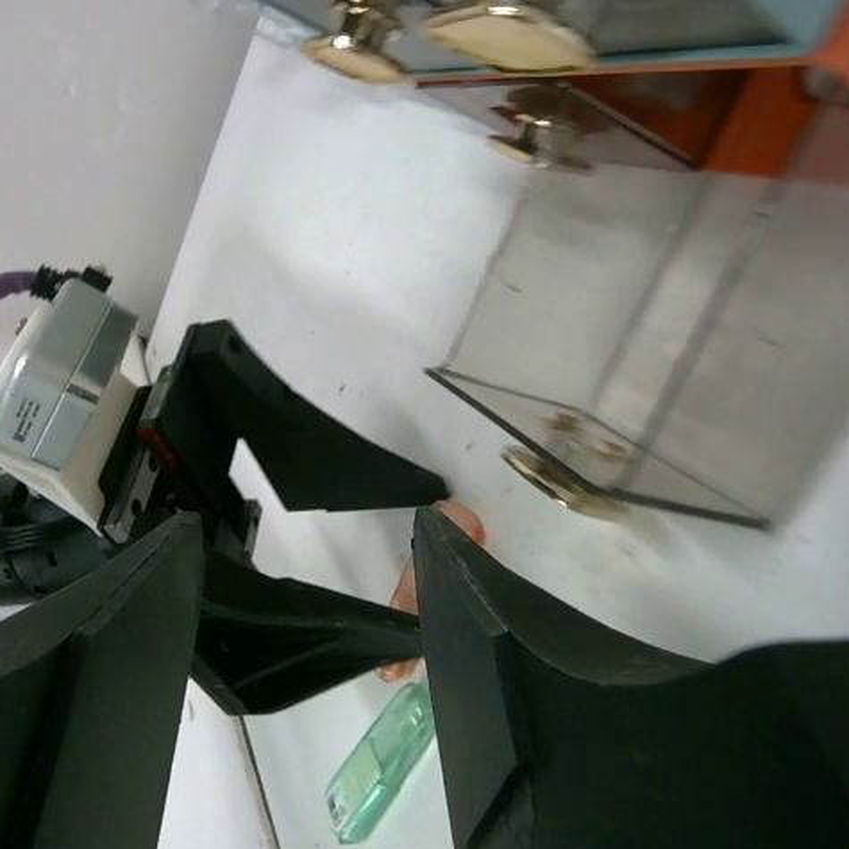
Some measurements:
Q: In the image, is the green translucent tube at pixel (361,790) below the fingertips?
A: yes
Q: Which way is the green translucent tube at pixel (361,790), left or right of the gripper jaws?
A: right
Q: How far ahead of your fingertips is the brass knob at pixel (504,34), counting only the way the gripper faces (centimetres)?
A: 7.3
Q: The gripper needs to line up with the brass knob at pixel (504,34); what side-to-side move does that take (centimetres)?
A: right 4.1
